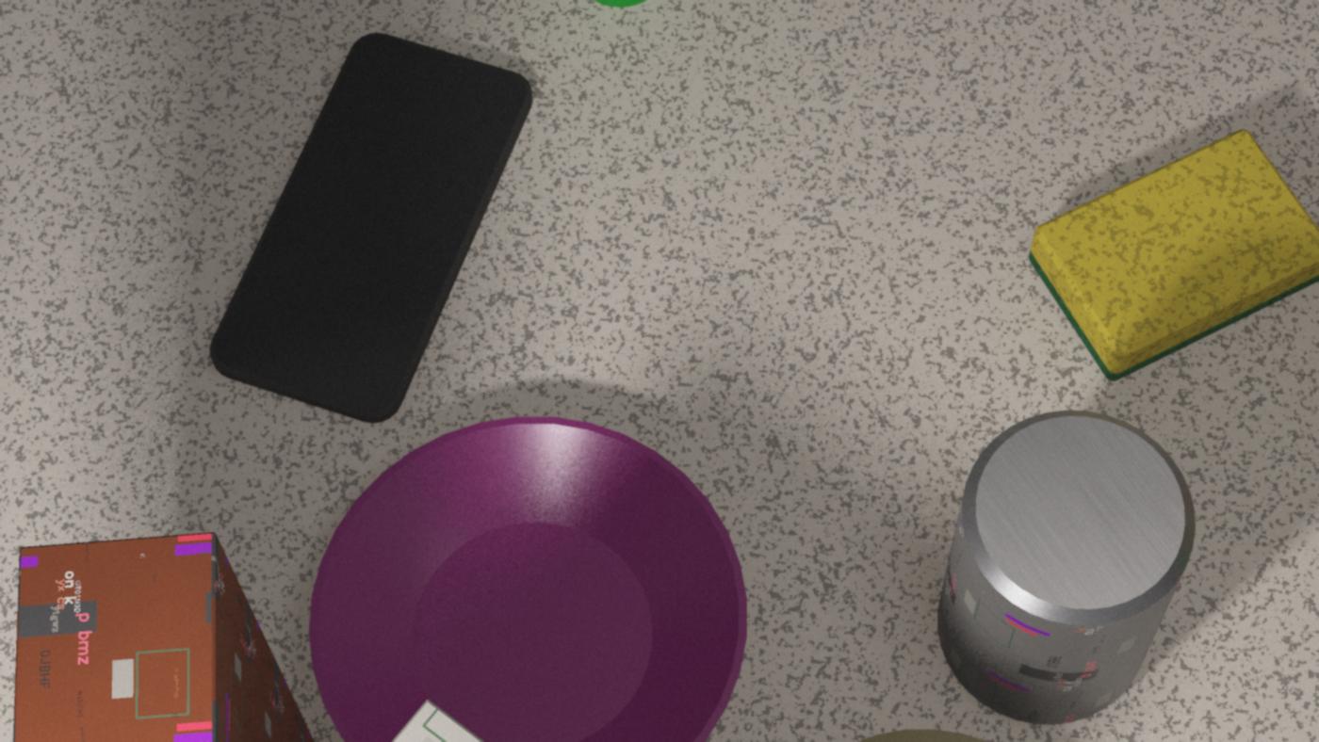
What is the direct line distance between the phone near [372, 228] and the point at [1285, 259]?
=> 0.341 metres
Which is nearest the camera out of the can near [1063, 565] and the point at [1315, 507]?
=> the can near [1063, 565]
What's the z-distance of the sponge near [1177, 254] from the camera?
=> 0.952 metres
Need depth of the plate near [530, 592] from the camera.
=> 0.921 metres
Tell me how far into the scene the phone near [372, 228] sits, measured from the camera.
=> 0.981 metres
